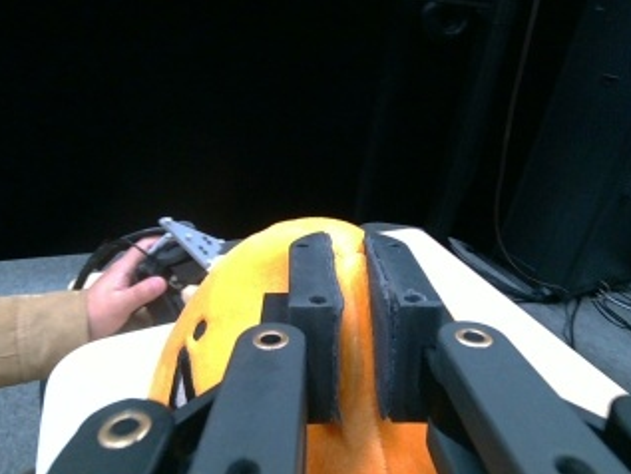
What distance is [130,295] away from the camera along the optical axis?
43.9cm

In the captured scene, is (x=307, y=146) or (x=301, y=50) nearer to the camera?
(x=301, y=50)

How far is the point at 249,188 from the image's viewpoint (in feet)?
5.15

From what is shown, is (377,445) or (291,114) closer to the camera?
(377,445)

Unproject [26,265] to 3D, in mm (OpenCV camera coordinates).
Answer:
(-958, 96, 1409)

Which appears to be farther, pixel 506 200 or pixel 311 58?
pixel 506 200

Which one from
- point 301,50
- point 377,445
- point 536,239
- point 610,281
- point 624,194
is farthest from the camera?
point 610,281

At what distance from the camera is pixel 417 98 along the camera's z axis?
5.503 feet

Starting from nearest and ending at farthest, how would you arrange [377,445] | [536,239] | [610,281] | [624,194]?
[377,445] → [624,194] → [536,239] → [610,281]

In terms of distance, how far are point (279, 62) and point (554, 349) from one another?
1.17 m

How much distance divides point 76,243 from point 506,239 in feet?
5.46

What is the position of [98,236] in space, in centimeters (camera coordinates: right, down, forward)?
(-72.0, -0.3, 141.7)

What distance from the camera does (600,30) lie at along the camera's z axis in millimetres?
1440

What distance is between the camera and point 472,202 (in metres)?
1.88

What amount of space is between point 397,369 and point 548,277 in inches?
75.85

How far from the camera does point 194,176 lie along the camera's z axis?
1457 millimetres

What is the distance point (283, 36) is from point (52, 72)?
0.67m

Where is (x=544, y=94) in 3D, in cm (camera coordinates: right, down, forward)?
(84.6, -52.7, 160.6)

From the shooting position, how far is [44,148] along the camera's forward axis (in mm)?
1227

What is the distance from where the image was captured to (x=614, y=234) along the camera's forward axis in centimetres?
167.9

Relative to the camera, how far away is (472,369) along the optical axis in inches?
2.41

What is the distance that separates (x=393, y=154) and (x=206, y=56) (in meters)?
0.82

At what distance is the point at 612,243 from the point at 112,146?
185.7 centimetres
